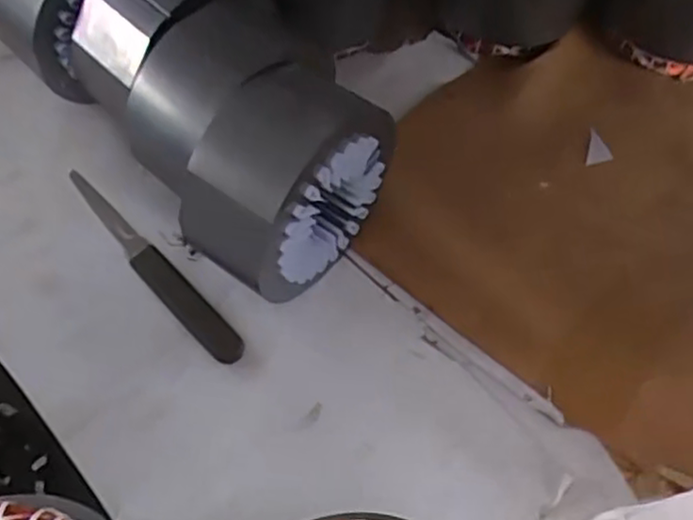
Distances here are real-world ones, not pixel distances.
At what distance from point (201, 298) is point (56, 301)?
0.355ft

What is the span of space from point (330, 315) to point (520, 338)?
0.14 meters

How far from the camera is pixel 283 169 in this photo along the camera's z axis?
444 mm

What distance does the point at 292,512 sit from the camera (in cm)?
45.2

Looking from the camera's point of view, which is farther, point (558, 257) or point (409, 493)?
point (558, 257)

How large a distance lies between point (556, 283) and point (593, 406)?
3.97 inches

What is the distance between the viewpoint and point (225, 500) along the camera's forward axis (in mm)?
454

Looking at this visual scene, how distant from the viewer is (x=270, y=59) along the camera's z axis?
480 millimetres

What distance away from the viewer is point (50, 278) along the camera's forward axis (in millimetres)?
529

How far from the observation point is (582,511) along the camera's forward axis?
0.45 meters

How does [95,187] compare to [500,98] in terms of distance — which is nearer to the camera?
[95,187]

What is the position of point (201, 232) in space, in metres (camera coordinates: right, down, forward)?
(-0.095, -0.018, 0.462)

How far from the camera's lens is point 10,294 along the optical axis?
20.35 inches

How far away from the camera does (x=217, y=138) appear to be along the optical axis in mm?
448

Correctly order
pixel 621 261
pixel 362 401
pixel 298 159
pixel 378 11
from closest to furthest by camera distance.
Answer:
pixel 298 159
pixel 362 401
pixel 621 261
pixel 378 11

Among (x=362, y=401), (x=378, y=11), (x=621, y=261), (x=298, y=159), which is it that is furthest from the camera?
(x=378, y=11)

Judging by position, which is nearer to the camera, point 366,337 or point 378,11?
point 366,337

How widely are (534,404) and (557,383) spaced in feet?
0.09

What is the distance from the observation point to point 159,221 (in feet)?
1.81

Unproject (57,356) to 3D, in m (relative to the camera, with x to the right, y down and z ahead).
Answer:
(-0.205, 0.069, 0.494)

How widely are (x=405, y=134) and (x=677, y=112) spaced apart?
9.73 inches

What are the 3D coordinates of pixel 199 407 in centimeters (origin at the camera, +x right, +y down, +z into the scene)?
(-10.2, 10.2, 48.6)

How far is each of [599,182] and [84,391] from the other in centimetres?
44.3
